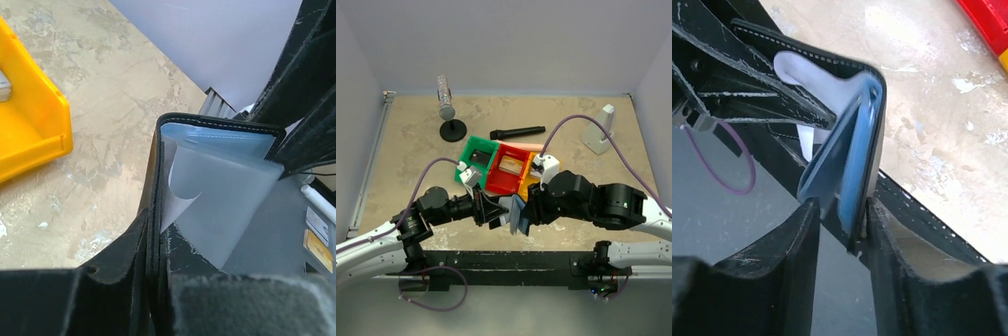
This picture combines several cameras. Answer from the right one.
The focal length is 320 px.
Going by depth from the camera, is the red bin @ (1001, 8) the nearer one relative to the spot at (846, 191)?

no

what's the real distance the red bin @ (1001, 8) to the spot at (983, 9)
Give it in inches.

Approximately 1.8 inches.

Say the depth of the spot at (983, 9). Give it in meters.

I'd say 0.308 meters.

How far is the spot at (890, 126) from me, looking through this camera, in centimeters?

Approximately 40.0 centimeters.

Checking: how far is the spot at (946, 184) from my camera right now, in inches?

About 14.9 inches.

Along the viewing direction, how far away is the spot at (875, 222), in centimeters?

It's about 11.2 centimeters away.

